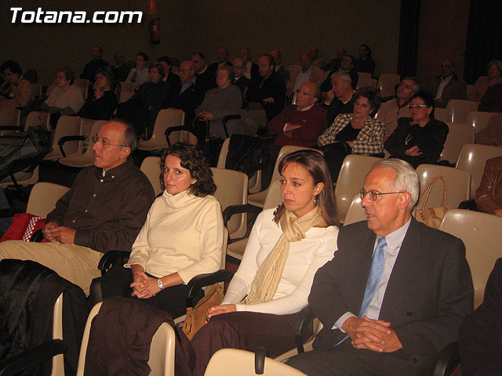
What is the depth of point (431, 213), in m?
2.601
